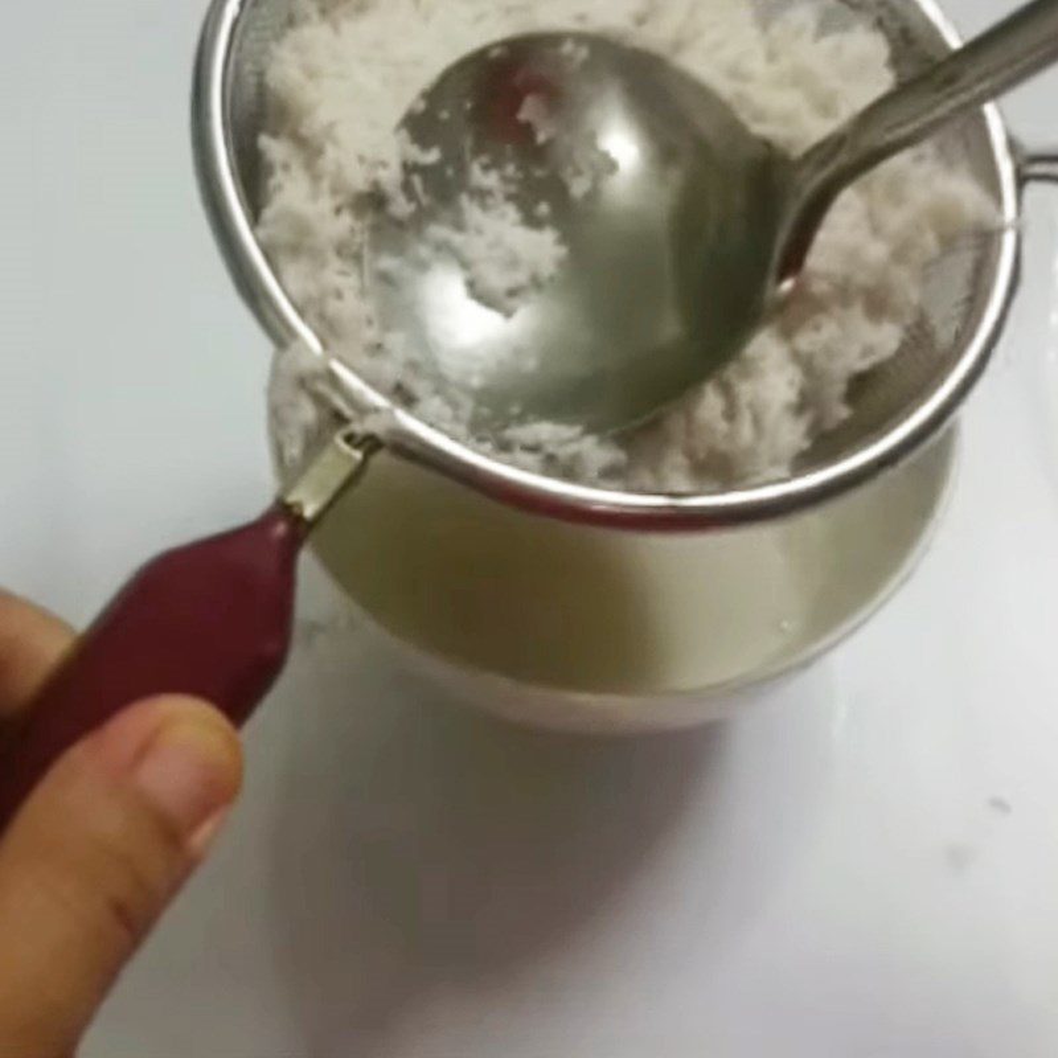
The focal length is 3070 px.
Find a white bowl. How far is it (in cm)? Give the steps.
Position in the image: (620, 595)
Endpoints: (356, 601), (911, 569)
Size in pixels = sqrt((911 - 356)^2 + (601 - 569)^2) = 556 px
True size: about 11.0 cm
Depth = focal length * true size / size in pixels = 3070 * 11.0 / 556 = 60.7 cm
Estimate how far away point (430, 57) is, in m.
0.60
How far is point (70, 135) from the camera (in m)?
0.67
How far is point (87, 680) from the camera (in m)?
0.49
